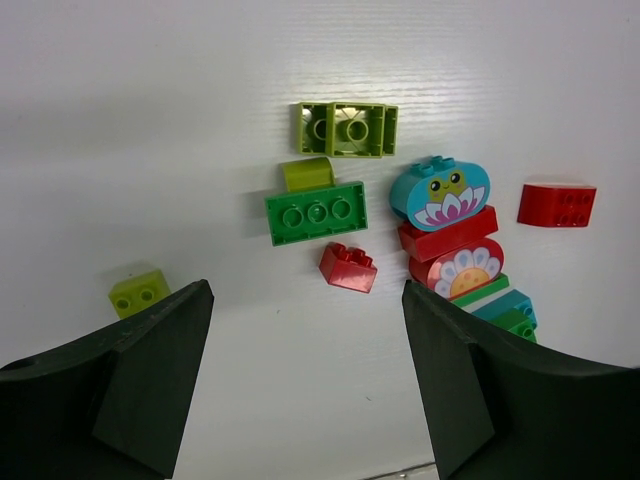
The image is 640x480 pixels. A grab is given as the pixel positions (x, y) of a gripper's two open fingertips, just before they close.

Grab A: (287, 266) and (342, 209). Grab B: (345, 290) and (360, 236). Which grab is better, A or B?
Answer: B

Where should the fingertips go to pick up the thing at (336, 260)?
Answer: [[301, 264], [386, 260]]

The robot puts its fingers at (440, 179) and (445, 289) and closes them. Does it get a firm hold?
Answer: No

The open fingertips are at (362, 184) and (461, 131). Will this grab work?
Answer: No

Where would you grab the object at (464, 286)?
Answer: [[385, 235], [490, 198]]

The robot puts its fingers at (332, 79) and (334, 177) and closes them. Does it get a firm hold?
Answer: Yes

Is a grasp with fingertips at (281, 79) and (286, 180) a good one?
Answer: No

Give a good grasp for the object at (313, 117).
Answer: [[332, 171], [334, 85]]

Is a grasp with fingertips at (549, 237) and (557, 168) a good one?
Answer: Yes

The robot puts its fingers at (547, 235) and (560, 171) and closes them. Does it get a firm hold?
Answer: Yes

